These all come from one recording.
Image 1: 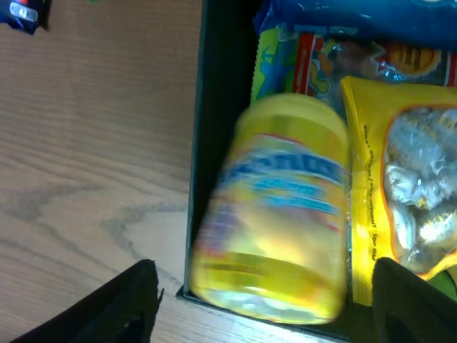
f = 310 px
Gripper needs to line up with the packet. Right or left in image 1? left
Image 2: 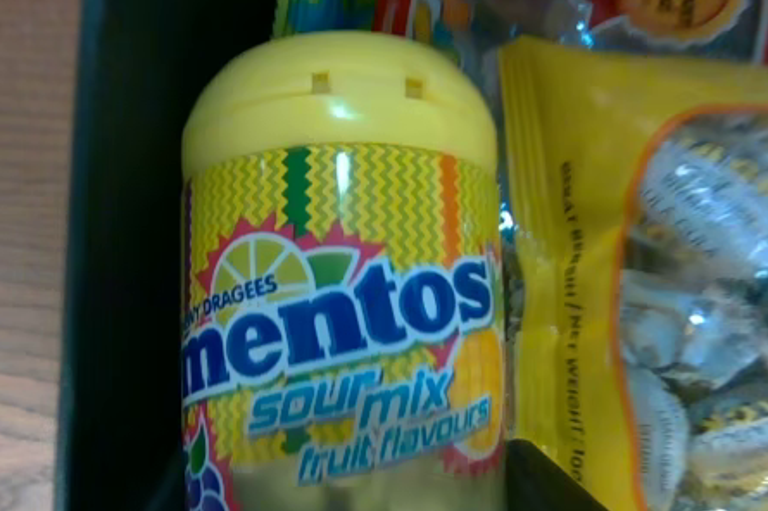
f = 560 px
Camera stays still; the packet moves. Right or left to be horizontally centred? left
